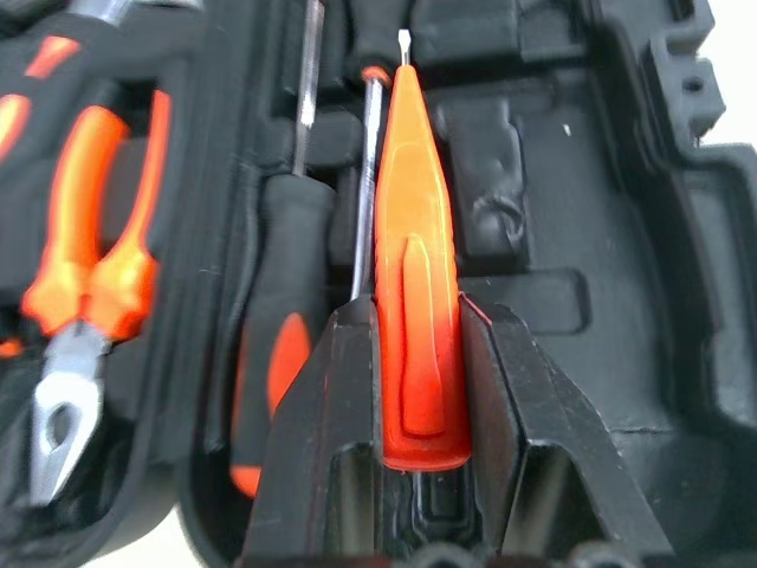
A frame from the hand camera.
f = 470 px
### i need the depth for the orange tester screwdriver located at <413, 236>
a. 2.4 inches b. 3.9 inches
b.

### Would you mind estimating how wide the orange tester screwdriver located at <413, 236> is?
0.6 inches.

